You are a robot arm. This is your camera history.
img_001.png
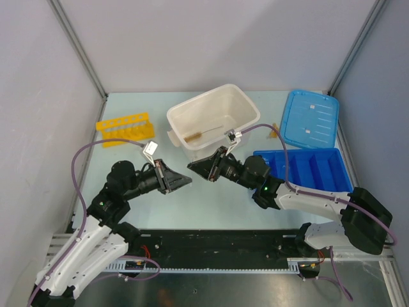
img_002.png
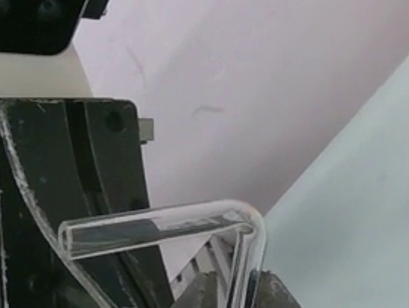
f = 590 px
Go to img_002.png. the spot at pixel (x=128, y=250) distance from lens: 18 cm.
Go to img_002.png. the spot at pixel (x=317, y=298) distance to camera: 52 cm.
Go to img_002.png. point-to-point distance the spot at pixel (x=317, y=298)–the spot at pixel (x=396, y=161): 15 cm.
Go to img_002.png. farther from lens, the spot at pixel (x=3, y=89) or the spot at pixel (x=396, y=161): The spot at pixel (x=396, y=161).
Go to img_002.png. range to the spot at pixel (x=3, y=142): 19 cm.
